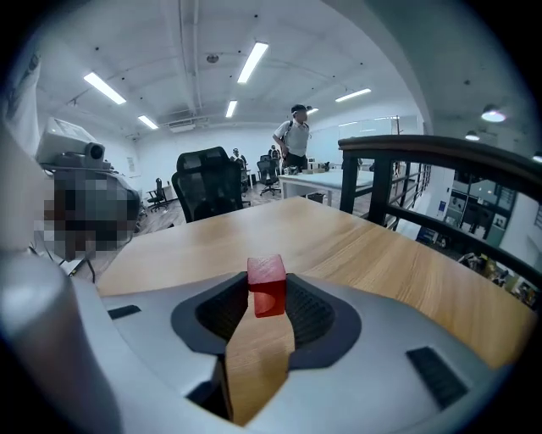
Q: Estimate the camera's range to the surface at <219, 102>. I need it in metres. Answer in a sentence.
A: From the viewpoint of this photo, the surface at <219, 102> is 3.655 metres away.
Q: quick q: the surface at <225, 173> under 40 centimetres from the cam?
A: no
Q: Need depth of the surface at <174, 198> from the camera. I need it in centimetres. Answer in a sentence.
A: The surface at <174, 198> appears at a camera distance of 455.7 centimetres.
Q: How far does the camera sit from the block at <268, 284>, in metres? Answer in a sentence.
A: The block at <268, 284> is at a depth of 0.102 metres.
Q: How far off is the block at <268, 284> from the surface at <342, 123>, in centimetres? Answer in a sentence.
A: The surface at <342, 123> and the block at <268, 284> are 590.5 centimetres apart.
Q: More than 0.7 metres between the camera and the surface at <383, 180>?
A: no
